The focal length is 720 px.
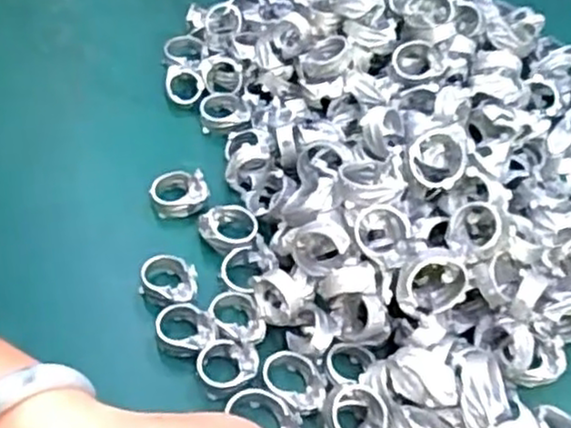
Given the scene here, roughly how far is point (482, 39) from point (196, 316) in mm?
242

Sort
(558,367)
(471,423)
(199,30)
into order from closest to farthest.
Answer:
1. (471,423)
2. (558,367)
3. (199,30)

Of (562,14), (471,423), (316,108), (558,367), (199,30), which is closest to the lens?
(471,423)

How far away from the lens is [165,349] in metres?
0.328

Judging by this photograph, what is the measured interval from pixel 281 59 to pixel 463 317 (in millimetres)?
179

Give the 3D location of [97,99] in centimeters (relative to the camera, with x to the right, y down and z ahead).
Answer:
(-11.5, -7.0, 42.8)

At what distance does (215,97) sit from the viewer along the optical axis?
42.5 cm

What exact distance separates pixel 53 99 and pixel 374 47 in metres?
0.192

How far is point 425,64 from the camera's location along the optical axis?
42.4 centimetres

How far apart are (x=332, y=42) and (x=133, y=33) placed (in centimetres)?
13.9

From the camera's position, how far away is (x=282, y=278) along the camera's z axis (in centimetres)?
32.4

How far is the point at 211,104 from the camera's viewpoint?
0.425 m

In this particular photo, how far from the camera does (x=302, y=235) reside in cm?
32.7

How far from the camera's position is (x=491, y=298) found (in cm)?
33.3

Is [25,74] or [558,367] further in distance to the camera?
[25,74]

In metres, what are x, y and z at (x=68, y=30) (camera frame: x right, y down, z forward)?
(-0.146, -0.123, 0.466)

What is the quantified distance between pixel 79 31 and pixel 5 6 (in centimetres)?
6.0

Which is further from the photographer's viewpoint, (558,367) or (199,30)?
(199,30)

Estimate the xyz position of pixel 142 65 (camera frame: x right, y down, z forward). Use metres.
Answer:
(-0.092, -0.094, 0.447)

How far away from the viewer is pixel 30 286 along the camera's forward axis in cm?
34.3

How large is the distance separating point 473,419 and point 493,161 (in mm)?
130

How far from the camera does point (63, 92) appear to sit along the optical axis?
1.407 feet

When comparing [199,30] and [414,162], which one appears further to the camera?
[199,30]
